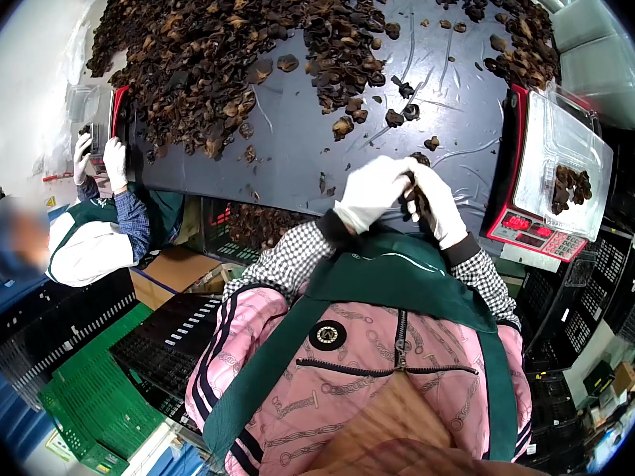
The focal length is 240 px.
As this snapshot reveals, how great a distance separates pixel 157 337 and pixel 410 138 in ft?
3.581

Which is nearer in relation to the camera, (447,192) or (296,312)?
(296,312)

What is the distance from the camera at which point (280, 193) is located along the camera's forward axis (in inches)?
21.35

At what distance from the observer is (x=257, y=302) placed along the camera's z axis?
309mm

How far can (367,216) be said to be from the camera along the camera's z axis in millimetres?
370

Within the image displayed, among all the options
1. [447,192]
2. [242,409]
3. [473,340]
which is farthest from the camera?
[447,192]

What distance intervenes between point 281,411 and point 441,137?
0.499 metres

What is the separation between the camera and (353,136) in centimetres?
45.5

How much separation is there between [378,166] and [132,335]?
3.765ft

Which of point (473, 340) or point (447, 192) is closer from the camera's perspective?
point (473, 340)

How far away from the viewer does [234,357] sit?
191mm

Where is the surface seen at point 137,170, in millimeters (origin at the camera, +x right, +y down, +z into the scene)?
(-619, -230, 648)

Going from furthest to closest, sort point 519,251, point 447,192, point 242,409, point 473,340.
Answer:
point 519,251
point 447,192
point 473,340
point 242,409

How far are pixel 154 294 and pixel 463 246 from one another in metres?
1.669

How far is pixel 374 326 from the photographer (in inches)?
8.37

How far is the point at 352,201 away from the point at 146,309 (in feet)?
5.462

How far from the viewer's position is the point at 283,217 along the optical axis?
89.1 centimetres

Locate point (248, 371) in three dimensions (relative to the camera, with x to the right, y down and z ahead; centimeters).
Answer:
(-5.9, 11.6, 18.3)

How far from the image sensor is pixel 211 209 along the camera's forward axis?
0.942m

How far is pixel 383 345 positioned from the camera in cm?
19.8

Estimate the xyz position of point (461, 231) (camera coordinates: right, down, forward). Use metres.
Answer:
(0.240, -0.011, 0.354)

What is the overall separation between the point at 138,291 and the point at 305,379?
177.4 centimetres

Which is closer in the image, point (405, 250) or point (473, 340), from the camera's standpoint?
point (473, 340)
